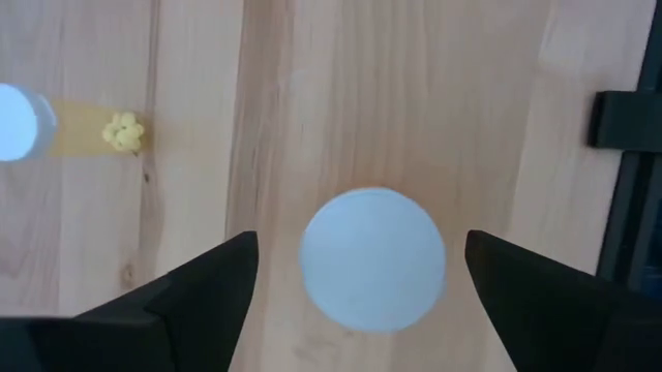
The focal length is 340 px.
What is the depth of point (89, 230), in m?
0.18
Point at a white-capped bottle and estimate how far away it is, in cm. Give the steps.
Position in the image: (373, 257)
Opposite edges: (299, 260), (445, 260)
Size in the image = 445 - 299 = 146 px
Real size: about 4.4 cm
Depth = focal length * real size / size in the image = 340 * 4.4 / 146 = 10.2 cm
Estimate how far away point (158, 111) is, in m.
0.17
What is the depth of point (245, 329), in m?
0.18
